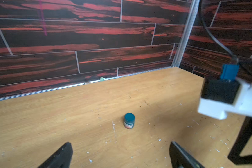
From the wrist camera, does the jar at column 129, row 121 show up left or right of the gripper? right
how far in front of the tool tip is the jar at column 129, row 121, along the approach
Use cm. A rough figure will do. 16 cm
